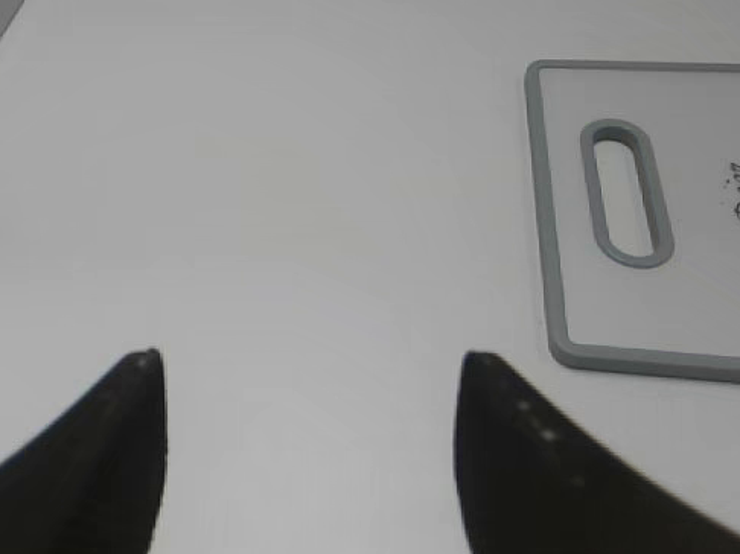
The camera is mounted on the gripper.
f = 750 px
grip width for the grey handle = 40 millimeters
the grey handle depth from viewpoint = 458 millimeters
